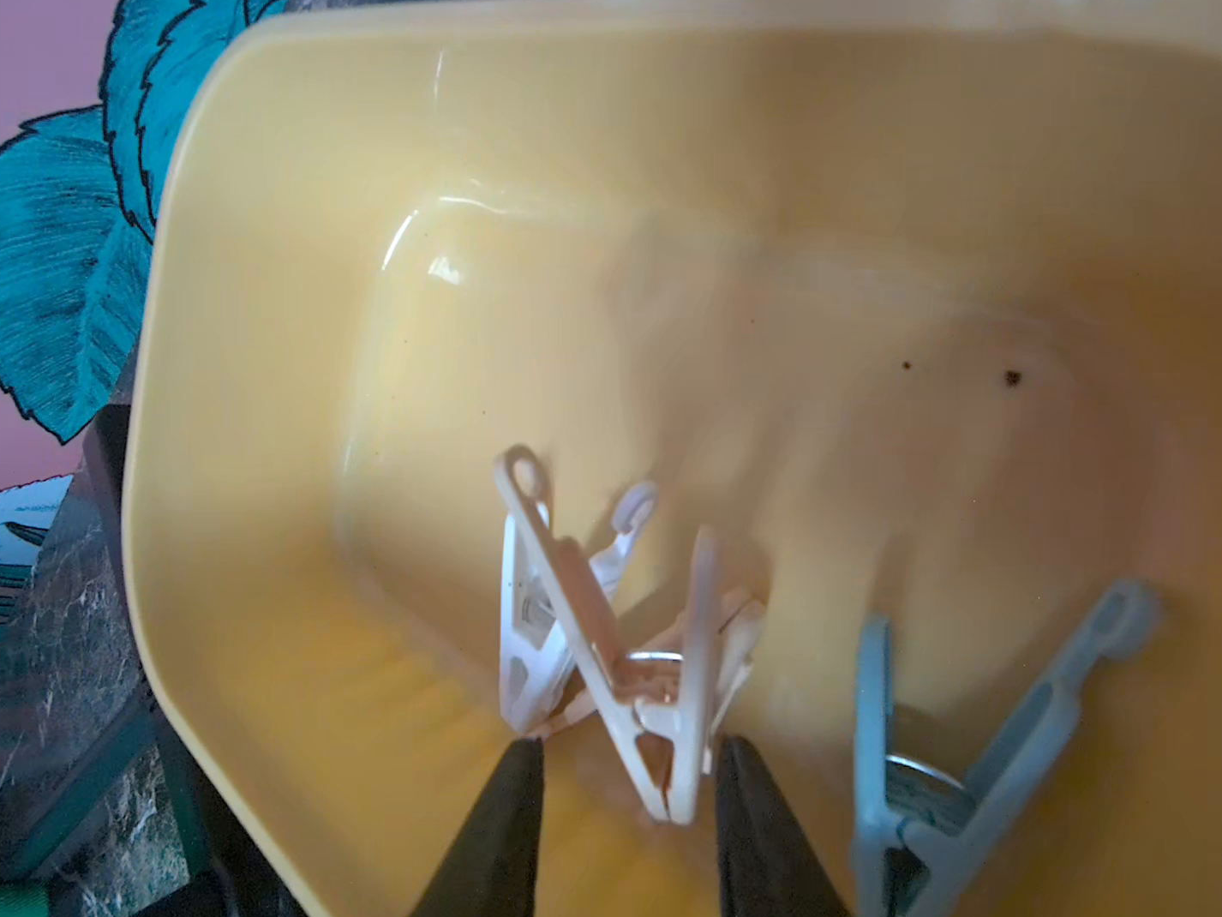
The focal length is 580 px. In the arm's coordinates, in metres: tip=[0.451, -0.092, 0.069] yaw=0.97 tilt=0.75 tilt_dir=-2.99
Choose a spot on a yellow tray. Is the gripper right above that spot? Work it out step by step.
Yellow tray: pixel (977, 265)
Going straight down, the gripper lands at: (704, 703)
Offset right in the image ≈ 0.050 m
Offset up in the image ≈ 0.081 m
Image right, in the arm's axes = (cos(yaw), sin(yaw)) = (cos(0.97), sin(0.97)) = (0.565, 0.825)
Image up, in the arm's axes = (-sin(yaw), cos(yaw)) = (-0.825, 0.565)
Move = offset right * image right + offset up * image up = 0.050 * (0.565, 0.825) + 0.081 * (-0.825, 0.565) = (-0.039, 0.087) m
Target = tip + move = (0.451, -0.092) + (-0.039, 0.087) = (0.412, -0.005) m
Distance to move = sqrt((-0.039)^2 + 0.087^2) = 0.095 m
Lined up (within 0.02 m)? 0.095 >= 0.02, so no
